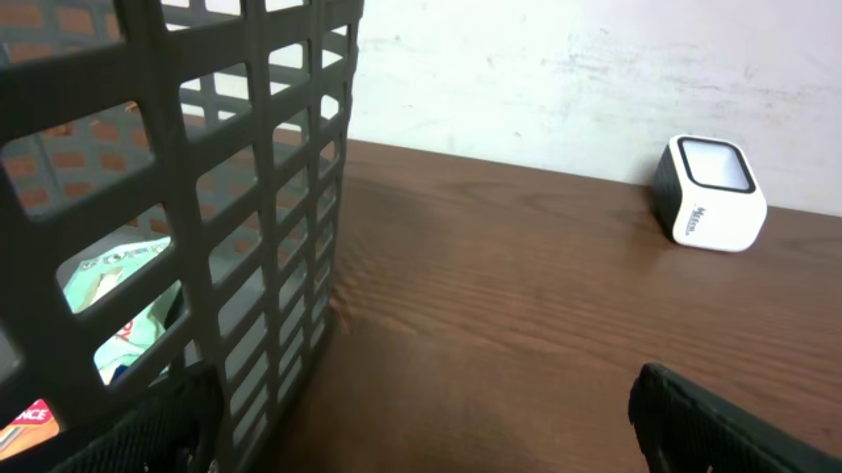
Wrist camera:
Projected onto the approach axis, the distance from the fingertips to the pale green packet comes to 17.1 centimetres.
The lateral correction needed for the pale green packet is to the left.
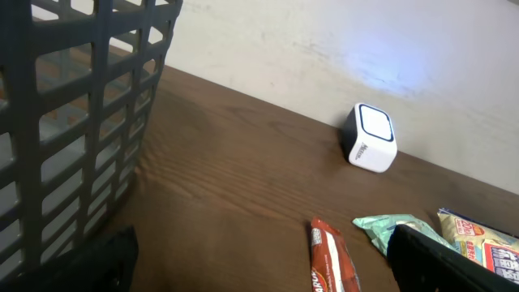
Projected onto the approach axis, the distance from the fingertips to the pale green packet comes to 20.4 centimetres.
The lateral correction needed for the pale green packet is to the right.
